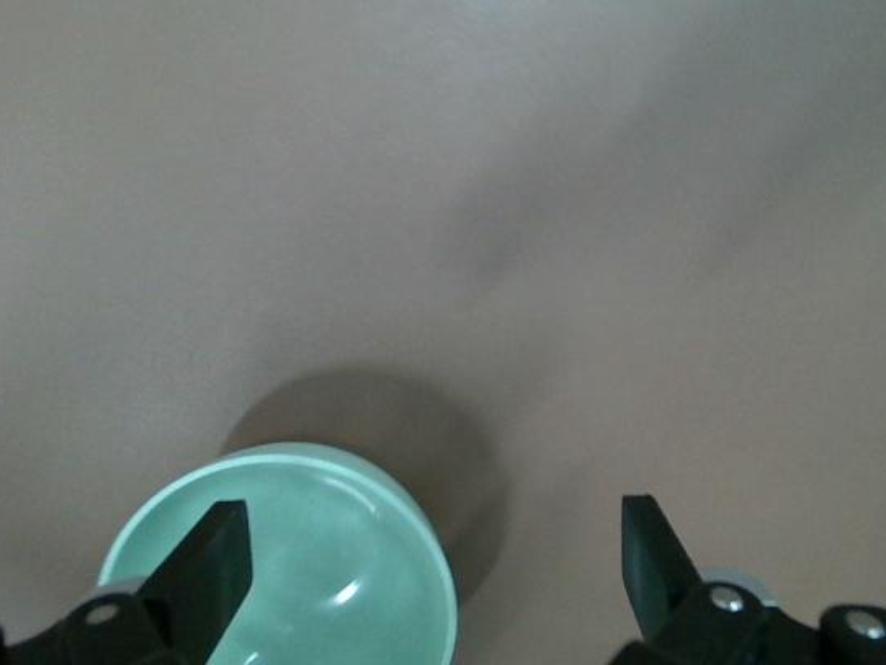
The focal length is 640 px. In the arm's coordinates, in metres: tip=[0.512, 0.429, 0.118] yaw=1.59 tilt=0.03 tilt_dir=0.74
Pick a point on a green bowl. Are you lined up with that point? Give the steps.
Green bowl: at (316, 600)
Spot straight below the gripper: (449, 373)
Error right in the image ≈ -0.060 m
Error up in the image ≈ -0.094 m
Image right, in the arm's axes = (cos(yaw), sin(yaw)) = (cos(1.59), sin(1.59)) = (-0.019, 1.000)
Image up, in the arm's axes = (-sin(yaw), cos(yaw)) = (-1.000, -0.019)
Move = error right × image right + error up × image up = -0.060 × (-0.019, 1.000) + (-0.094) × (-1.000, -0.019) = (0.095, -0.058) m
New position = tip + move = (0.512, 0.429) + (0.095, -0.058) = (0.607, 0.371) m
Length of the move = √(0.095² + (-0.058)²) = 0.111 m
Lined up (within 0.02 m)? 0.111 ≥ 0.02, so no
